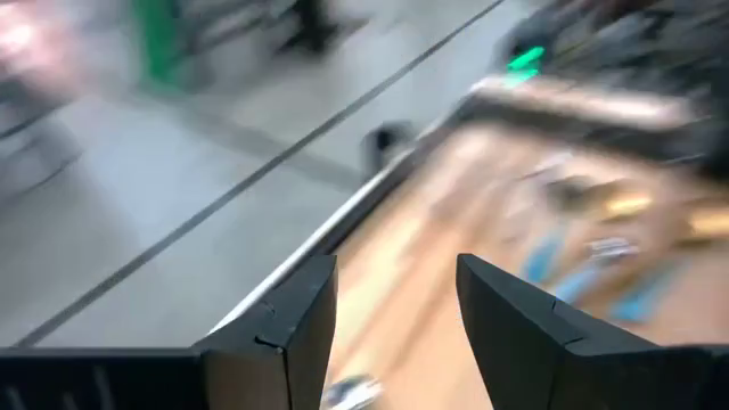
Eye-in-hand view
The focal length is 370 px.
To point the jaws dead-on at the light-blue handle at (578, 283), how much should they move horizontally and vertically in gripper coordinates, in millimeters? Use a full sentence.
The gripper should go 204 millimeters to the right and 144 millimeters down.
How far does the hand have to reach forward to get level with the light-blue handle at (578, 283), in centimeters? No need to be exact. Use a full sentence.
For the fingertips to be even with the light-blue handle at (578, 283), the arm must advance 23 centimeters.
